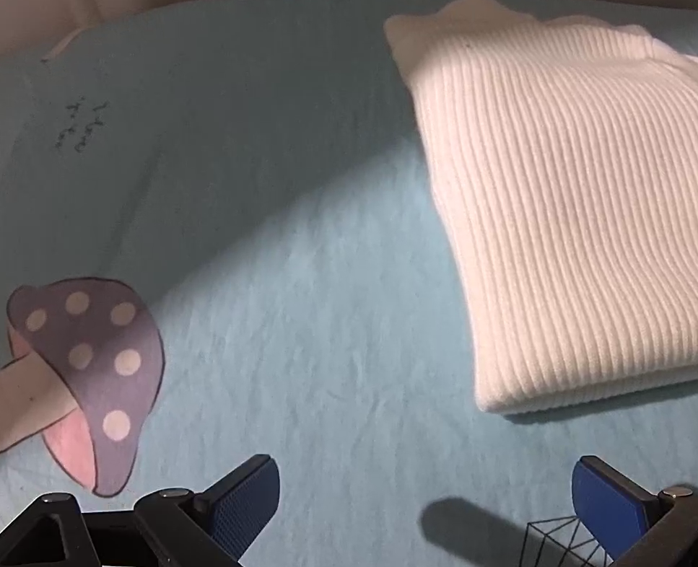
Compute the depth of the white ribbed sweater at (623, 203) in camera coordinates. Roughly is fine. Spell it out. Answer "NOT_FOUND" if you can't see it.
Answer:
Nine inches.
is there a light blue sheet here
(yes/no)
Answer:
Yes.
